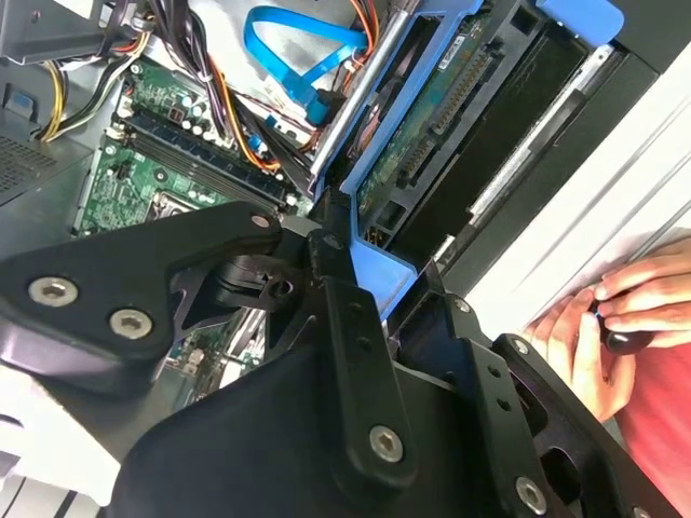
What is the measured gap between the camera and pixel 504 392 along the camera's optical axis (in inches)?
3.56

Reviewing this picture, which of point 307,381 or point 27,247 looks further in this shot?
point 27,247

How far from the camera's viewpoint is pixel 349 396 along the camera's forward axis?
7.0cm

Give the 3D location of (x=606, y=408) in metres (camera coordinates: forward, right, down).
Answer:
(0.452, 0.280, 0.163)

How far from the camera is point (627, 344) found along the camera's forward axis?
15.99 inches

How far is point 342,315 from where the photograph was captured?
0.289 feet

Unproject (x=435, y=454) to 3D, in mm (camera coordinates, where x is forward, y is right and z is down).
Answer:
(76, 16, 36)

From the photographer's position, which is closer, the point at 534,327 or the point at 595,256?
the point at 595,256

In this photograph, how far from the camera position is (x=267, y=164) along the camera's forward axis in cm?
32.8

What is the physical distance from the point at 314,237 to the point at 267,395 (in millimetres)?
54

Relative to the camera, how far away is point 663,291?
0.371m

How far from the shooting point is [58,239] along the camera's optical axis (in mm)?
388

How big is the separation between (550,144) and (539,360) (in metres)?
0.118

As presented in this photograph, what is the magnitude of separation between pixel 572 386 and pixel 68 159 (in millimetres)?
508

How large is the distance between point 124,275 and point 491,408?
0.241 feet

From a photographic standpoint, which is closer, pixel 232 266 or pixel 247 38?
pixel 232 266

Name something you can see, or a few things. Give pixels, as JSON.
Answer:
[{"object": "green circuit board", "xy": [428, 128]}]

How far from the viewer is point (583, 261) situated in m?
0.427
